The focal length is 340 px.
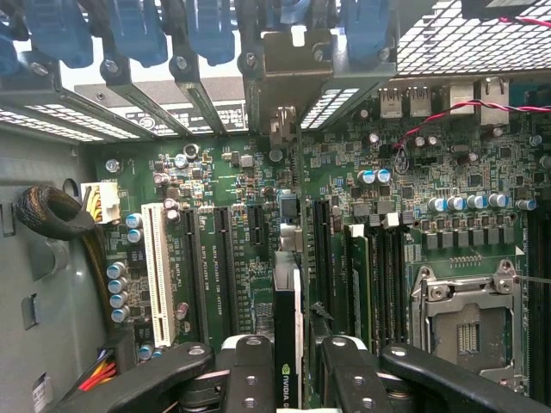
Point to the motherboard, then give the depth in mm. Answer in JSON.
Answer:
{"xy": [225, 224], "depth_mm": 211}

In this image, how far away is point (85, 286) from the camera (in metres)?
0.197

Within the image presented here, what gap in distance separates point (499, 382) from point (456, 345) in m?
0.040

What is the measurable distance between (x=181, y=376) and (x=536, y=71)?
0.749 feet

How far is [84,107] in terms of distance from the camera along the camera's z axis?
12.1 centimetres

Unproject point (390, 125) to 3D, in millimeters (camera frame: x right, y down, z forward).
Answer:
(71, -53, 208)

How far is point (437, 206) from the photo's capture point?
0.707 feet

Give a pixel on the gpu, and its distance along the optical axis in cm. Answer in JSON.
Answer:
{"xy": [288, 297], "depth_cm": 13.5}

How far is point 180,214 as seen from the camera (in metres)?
0.206

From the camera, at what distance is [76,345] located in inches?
7.23

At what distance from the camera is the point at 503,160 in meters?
0.220

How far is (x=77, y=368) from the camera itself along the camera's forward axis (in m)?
0.183

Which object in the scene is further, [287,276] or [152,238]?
[152,238]

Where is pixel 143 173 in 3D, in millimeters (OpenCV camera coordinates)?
(-81, -23, 208)

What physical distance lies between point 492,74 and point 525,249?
120 millimetres

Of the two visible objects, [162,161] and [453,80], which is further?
[162,161]

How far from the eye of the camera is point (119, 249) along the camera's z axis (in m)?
0.209

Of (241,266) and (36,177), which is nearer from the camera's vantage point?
(36,177)

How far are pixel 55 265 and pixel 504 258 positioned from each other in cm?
27.0
